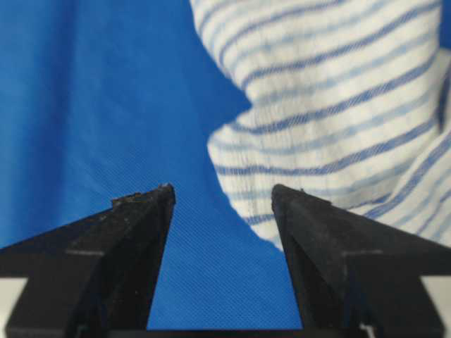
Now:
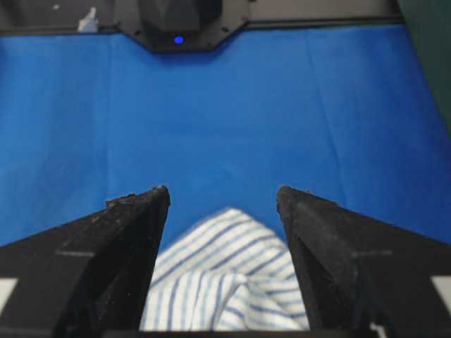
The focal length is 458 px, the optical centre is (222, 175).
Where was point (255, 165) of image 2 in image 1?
out of view
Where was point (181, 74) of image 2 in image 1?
out of view
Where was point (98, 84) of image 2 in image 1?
out of view
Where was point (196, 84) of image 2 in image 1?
out of view
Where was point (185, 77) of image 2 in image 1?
out of view
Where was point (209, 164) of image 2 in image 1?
out of view
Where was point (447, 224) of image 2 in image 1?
out of view
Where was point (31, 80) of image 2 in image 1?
out of view
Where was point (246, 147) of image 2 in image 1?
out of view
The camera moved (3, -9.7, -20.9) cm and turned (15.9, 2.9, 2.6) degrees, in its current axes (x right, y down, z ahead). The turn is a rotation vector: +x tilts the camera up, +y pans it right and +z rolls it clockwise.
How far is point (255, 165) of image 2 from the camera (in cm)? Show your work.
Same point in image 1: out of view, so can't triangulate
Depth ~ 45.8 cm
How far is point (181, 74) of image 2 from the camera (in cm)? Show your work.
Same point in image 1: out of view, so can't triangulate
Depth ~ 50.2 cm
